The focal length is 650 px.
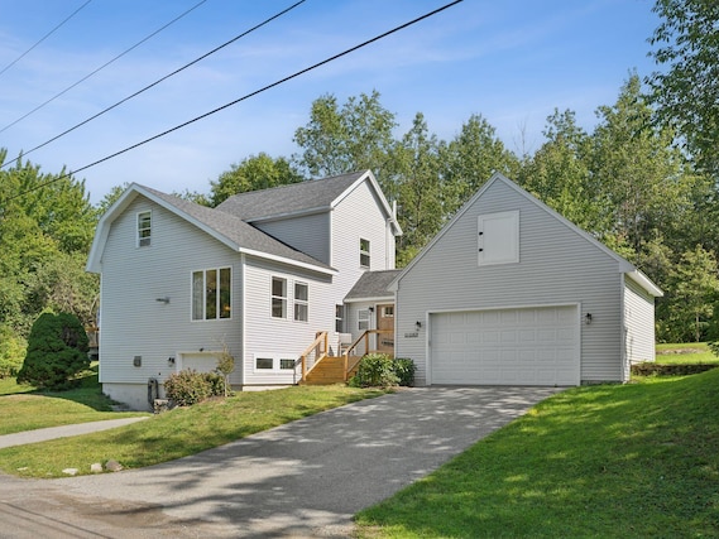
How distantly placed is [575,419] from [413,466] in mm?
3645

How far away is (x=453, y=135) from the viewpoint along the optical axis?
149 feet

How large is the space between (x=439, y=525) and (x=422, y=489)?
1.53 meters

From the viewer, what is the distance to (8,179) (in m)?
45.0

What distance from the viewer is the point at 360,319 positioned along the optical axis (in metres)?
25.2

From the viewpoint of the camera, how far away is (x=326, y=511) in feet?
25.3

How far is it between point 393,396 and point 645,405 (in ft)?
23.6

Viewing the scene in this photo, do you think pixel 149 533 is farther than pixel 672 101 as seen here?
No

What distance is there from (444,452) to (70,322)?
20.0 m

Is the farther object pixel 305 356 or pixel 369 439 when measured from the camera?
pixel 305 356

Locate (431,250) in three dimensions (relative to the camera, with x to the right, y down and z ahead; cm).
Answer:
(222, -59, 2013)

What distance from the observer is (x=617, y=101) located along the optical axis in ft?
131

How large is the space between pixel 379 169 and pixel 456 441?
33385mm

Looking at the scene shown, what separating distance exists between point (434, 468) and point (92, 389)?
18898 millimetres

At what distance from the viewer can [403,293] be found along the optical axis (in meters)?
20.5

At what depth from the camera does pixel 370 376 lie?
19.2 metres

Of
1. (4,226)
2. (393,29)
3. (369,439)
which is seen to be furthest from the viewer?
(4,226)

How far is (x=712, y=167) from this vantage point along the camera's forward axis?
28.7m

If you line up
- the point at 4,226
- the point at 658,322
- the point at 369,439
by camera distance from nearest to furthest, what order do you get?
the point at 369,439 < the point at 658,322 < the point at 4,226

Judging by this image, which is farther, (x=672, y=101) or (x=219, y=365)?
(x=219, y=365)

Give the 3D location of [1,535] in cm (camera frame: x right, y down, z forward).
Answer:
(-383, 285, 700)

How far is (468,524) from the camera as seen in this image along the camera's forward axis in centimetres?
680

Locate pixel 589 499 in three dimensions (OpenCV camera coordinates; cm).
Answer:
(256, 256, 725)
